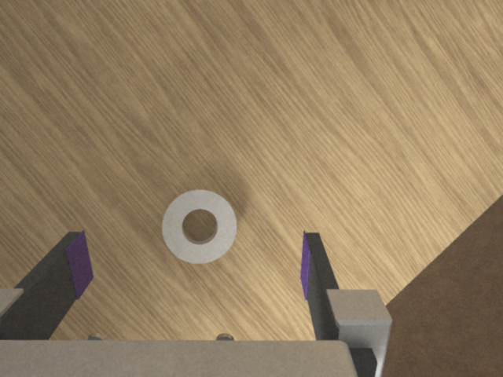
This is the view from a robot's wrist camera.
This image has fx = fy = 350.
**Along the approach direction, how far must the gripper still advance to reach the roll of tape at pixel (203, 247)?**
The forward distance from the fingertips along the tool axis to the roll of tape at pixel (203, 247) is 14.0 centimetres.

**From the jaws, how far left or right is the spot at pixel (353, 178)?**
The sideways correction needed to align the end effector with the spot at pixel (353, 178) is 12.9 centimetres right.

**Do I correct left or right to get aligned with the spot at pixel (186, 165)?**
Relative to my fingers, the spot at pixel (186, 165) is on my left.

**Say whether the spot at pixel (0, 228) is left of the gripper. Yes or no?**
Yes.

**Question for the scene: gripper goes 30 centimetres ahead in its facing direction — is the spot at pixel (353, 178) still beyond it? Yes or no?**
No.

**Check whether the end effector's approach axis comes within 4 centimetres of the roll of tape at pixel (203, 247). Yes or no?**
No.

